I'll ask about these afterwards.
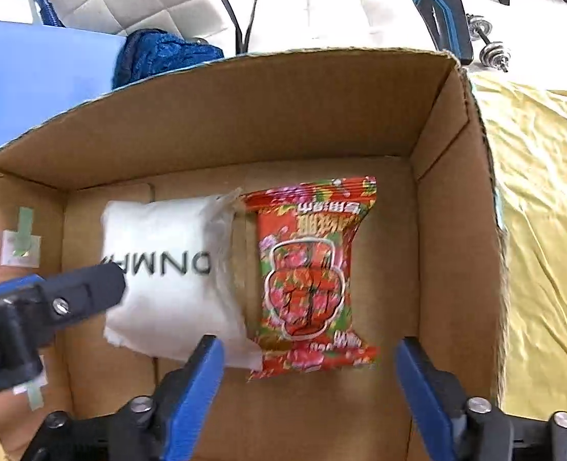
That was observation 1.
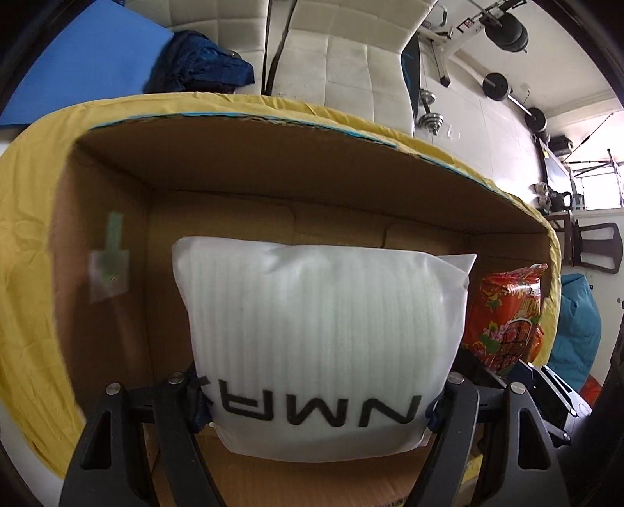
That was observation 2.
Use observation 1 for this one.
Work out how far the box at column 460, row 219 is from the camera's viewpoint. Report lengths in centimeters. The camera is 12.5 centimetres from the box at column 460, row 219.
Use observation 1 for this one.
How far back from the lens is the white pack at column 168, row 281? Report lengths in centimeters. It's roughly 17.1 centimetres from the lens.
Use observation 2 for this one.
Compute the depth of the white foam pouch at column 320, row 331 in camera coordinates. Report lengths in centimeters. I'd estimate 6.8 centimetres.
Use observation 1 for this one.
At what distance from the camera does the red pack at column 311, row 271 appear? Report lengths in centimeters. 17.5 centimetres or so.
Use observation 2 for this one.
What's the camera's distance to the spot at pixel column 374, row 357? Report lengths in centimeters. Approximately 6.8 centimetres.
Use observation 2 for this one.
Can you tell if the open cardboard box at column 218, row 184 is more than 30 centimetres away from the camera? nope
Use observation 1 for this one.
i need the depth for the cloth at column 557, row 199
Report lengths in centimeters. 17.6 centimetres from the camera.
